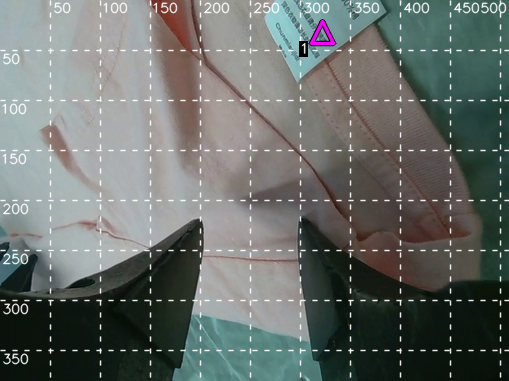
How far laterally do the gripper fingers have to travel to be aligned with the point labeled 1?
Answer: Right: 2.6 centimeters
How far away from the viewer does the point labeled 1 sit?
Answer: 10.5 centimeters
